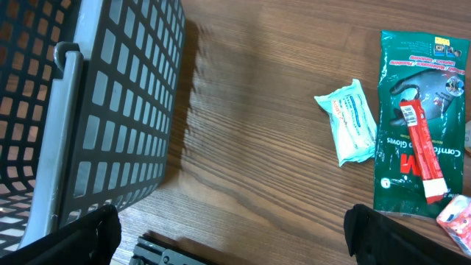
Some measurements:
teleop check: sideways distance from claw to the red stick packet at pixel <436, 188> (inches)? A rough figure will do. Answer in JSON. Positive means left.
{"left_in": -11}
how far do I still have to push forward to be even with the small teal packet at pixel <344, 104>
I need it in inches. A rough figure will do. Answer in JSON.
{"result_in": 11}
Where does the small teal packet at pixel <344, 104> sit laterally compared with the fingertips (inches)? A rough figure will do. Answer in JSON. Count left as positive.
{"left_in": -6}
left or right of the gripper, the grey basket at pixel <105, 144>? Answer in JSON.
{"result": "left"}
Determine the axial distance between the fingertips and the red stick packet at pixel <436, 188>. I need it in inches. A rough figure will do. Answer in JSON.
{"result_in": 8}
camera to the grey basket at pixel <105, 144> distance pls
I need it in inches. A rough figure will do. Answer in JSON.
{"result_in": 8}
